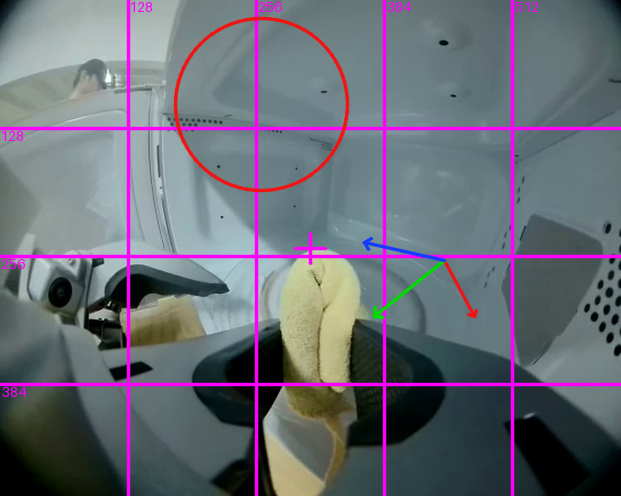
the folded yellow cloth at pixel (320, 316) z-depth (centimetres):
8.4
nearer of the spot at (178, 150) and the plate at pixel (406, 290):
spot at (178, 150)
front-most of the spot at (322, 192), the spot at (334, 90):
spot at (334, 90)
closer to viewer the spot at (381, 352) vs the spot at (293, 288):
spot at (381, 352)
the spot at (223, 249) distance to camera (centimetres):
21.7
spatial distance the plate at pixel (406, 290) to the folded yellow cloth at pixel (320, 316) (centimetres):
14.5
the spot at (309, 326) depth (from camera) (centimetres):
8.1
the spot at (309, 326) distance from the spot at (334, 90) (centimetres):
19.2
